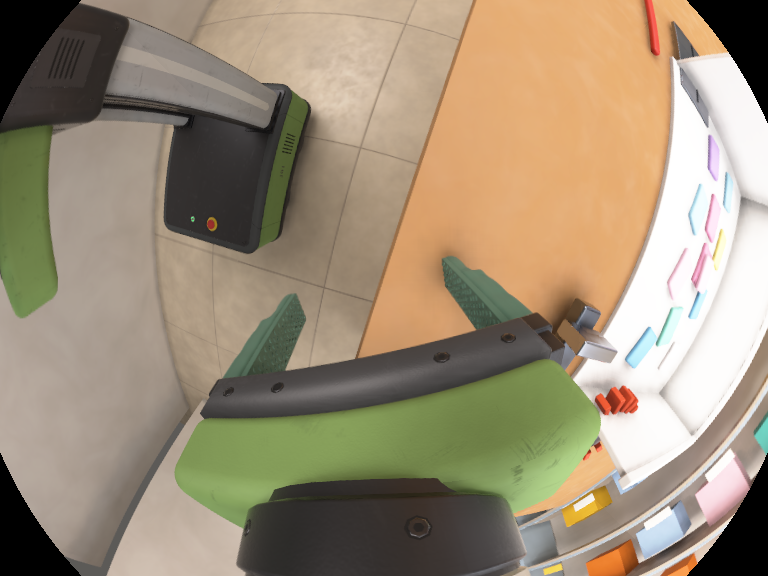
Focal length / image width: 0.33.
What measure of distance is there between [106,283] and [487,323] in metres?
1.525

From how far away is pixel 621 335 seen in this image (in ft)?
0.641

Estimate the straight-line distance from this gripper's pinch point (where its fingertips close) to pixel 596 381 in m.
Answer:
0.306

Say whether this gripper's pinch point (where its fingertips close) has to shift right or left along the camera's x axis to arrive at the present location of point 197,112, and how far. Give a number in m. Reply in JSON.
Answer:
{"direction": "left", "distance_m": 0.366}

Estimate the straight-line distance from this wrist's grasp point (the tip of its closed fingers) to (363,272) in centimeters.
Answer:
86.2

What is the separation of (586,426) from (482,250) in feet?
0.513

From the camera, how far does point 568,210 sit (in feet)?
0.517

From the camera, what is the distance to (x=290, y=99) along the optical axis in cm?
55.7

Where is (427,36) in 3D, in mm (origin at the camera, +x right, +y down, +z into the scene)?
(171, -987, 624)

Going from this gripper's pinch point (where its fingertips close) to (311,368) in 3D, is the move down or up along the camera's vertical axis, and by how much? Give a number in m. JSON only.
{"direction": "down", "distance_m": 0.024}

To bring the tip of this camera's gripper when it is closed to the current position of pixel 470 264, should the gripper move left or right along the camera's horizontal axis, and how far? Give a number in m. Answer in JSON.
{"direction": "right", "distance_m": 0.075}

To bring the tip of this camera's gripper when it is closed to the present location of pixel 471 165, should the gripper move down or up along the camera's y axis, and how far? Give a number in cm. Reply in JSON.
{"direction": "up", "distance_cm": 8.6}

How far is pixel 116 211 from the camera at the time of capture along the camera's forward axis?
65.9cm

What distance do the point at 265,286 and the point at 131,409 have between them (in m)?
1.332

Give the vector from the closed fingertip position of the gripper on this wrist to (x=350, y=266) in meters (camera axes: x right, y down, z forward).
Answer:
(-0.129, -0.091, 0.848)

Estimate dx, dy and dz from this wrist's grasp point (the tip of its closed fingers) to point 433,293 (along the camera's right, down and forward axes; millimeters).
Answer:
(48, 3, 6)

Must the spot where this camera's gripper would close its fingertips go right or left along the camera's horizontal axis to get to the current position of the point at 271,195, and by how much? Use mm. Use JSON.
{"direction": "left", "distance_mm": 353}

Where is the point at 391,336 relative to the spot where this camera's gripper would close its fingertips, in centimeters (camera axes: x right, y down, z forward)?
(1.6, 3.9, 2.4)

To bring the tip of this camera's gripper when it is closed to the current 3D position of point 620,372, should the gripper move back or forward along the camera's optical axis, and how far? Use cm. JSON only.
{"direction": "forward", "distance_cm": 3.4}

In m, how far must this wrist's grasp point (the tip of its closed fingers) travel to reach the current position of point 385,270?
0.021
